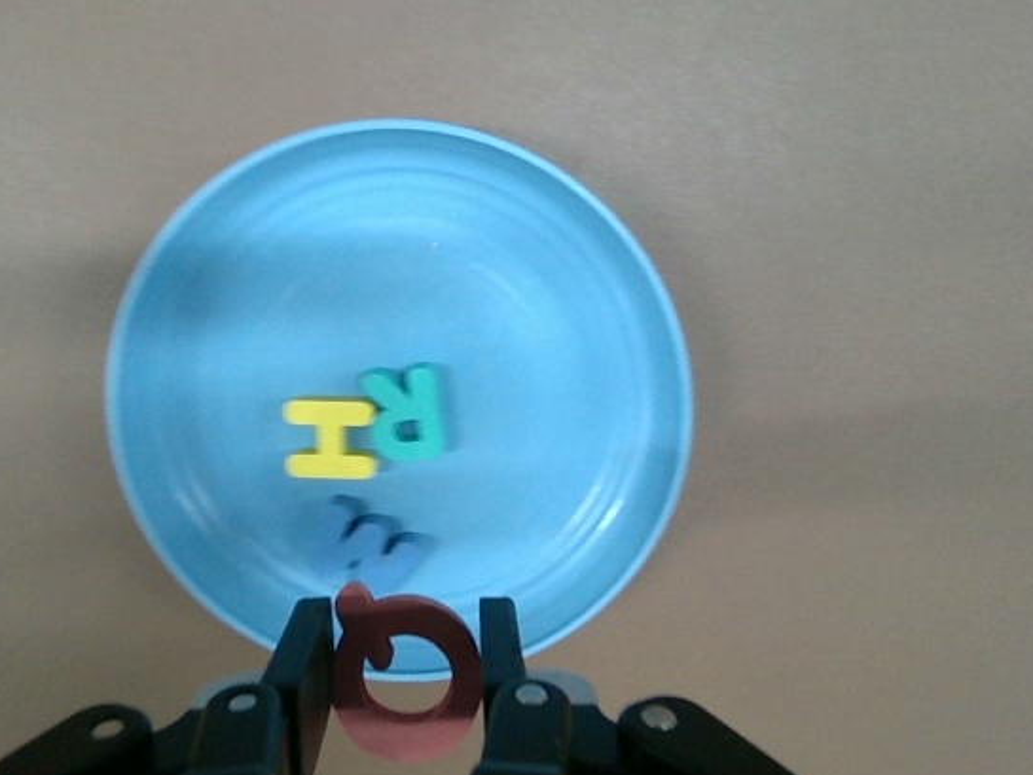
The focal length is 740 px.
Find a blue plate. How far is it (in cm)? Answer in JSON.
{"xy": [359, 249], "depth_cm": 25.5}
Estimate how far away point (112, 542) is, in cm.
28.9
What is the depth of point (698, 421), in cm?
27.2
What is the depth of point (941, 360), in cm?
26.5
